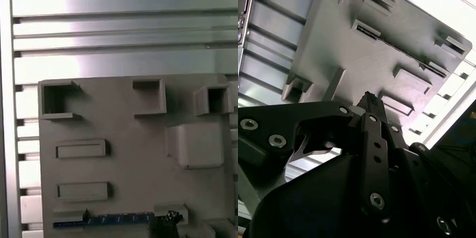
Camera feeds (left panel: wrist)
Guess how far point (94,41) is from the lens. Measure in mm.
Estimated at 321 mm.
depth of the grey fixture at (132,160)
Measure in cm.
The grey fixture at (132,160) sits about 30.5 cm away.
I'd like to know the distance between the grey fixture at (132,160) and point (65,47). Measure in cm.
Somewhere around 15.2 cm.
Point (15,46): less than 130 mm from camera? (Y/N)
N
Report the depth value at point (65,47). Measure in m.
Its depth is about 0.323 m.
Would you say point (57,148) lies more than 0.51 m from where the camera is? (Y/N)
N
